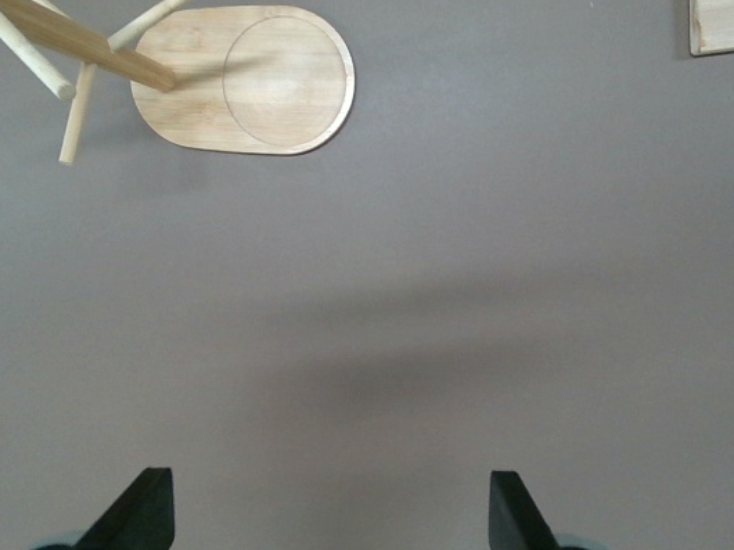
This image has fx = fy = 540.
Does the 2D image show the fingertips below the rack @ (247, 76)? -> yes
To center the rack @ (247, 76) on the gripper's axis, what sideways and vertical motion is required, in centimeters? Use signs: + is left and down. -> 10.5, -22.3
